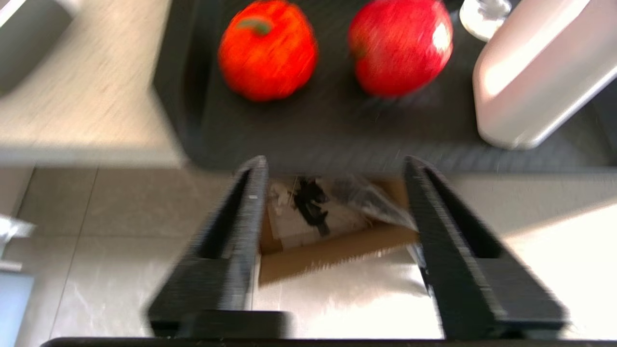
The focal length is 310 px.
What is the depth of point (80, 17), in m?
0.34
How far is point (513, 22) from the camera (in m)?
0.25
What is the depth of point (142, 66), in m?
0.32
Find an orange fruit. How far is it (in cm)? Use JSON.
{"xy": [268, 47], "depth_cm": 25.1}
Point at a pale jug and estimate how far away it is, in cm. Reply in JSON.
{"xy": [535, 77], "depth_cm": 21.5}
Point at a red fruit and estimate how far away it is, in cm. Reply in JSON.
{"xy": [400, 46], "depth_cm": 23.6}
